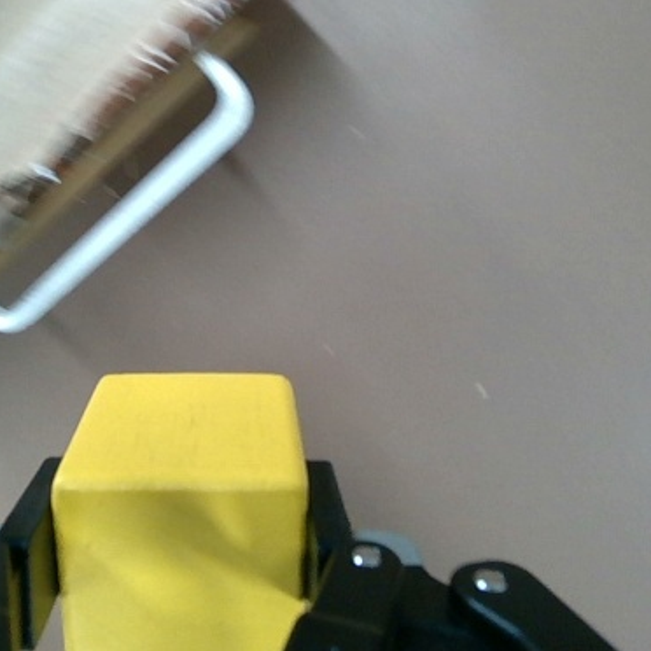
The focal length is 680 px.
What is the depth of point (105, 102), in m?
0.27
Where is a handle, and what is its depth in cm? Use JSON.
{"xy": [226, 125], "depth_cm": 29.7}
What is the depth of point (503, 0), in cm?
41.8
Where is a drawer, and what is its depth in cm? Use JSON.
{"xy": [9, 37], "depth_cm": 32.8}
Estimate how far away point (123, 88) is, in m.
0.26
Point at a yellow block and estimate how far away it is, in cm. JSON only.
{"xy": [181, 483], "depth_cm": 13.2}
